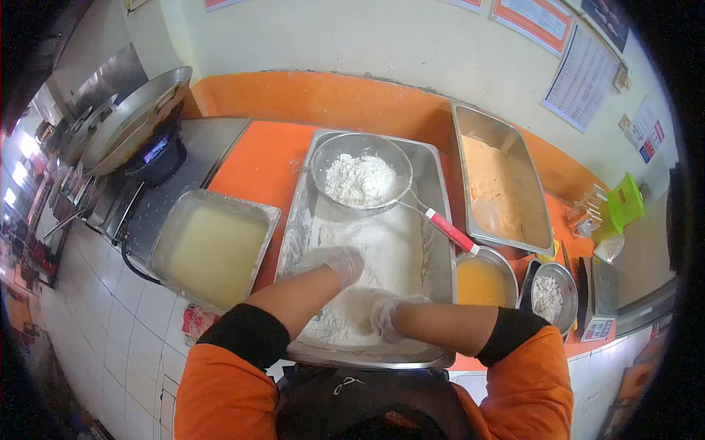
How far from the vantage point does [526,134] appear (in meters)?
0.594

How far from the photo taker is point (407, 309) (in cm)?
31.9

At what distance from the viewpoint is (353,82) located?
0.740 meters

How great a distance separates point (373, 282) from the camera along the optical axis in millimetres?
504

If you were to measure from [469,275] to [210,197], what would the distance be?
68.5 centimetres

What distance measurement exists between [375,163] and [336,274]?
310 mm

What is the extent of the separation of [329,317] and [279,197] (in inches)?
14.10

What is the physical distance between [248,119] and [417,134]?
71.9cm

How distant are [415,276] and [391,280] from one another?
6.0 centimetres

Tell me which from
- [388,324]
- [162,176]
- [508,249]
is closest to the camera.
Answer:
[388,324]

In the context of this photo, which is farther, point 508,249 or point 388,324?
point 508,249

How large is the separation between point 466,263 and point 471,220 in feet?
0.413

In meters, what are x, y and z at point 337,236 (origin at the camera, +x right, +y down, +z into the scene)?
(-0.002, 0.043, 0.554)

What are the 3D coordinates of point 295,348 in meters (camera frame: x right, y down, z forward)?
(-0.084, 0.255, 0.387)

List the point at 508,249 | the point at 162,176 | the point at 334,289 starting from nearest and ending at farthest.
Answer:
the point at 334,289
the point at 508,249
the point at 162,176

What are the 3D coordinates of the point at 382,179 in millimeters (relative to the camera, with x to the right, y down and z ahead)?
(100, -89, 498)

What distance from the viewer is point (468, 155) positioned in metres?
0.704

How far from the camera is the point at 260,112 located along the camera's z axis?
0.960 m

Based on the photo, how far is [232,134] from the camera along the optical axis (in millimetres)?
801

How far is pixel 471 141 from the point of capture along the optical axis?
2.377 ft

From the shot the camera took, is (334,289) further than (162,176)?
No

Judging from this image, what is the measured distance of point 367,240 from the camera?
1.781 feet

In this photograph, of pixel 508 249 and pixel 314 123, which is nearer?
pixel 508 249
